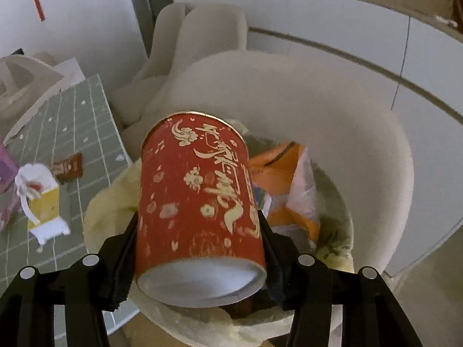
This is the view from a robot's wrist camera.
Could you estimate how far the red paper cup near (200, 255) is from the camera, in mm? Approximately 74 mm.
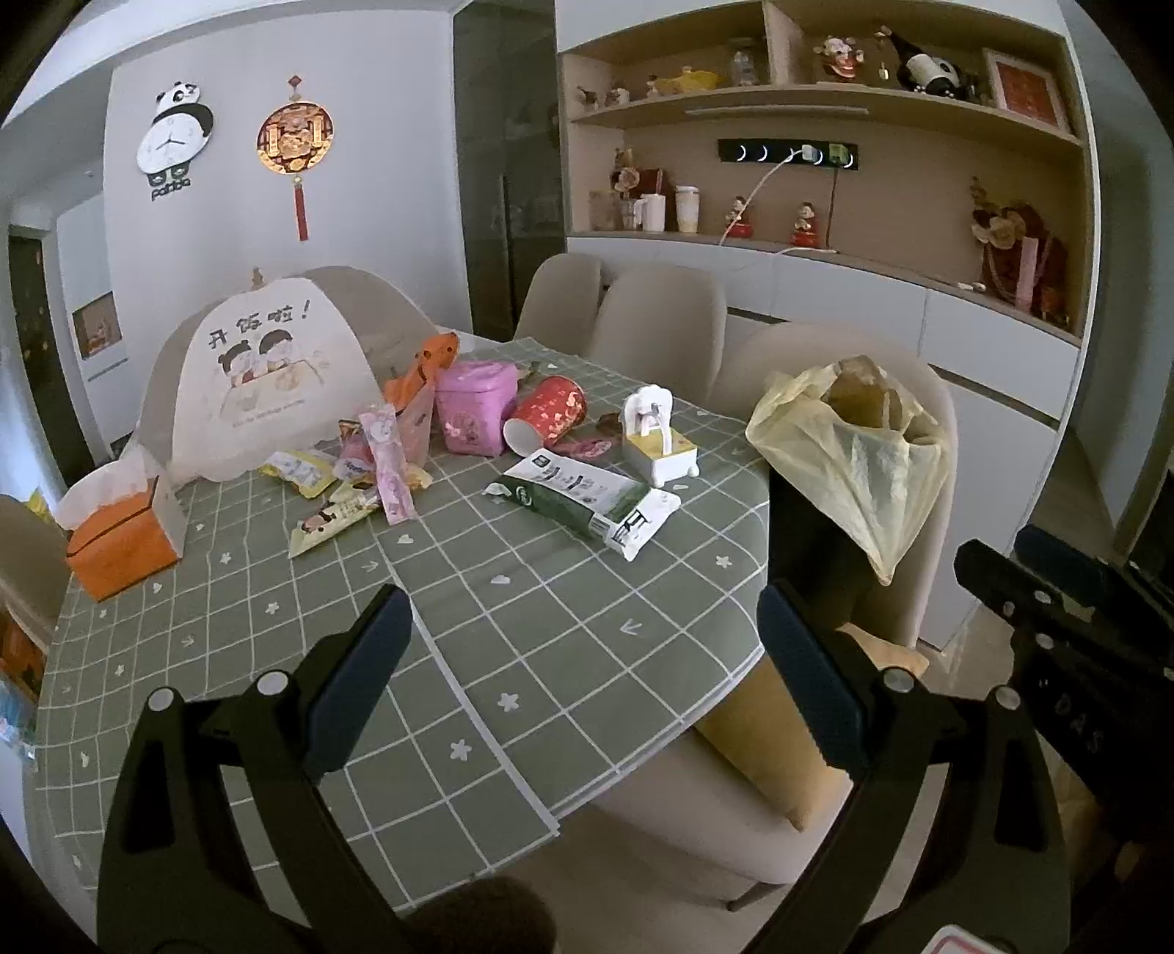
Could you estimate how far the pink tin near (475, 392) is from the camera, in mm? Approximately 451 mm.
